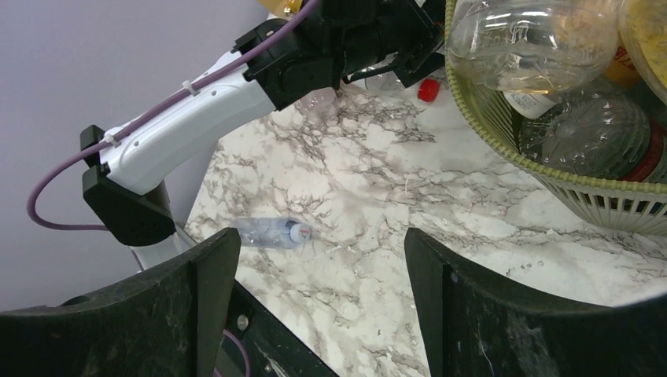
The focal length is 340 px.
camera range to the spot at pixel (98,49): 659 mm
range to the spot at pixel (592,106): 199 mm
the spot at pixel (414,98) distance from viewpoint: 529 mm
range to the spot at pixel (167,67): 754 mm
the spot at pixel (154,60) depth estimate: 732 mm
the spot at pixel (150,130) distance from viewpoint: 339 mm
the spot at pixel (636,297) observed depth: 329 mm
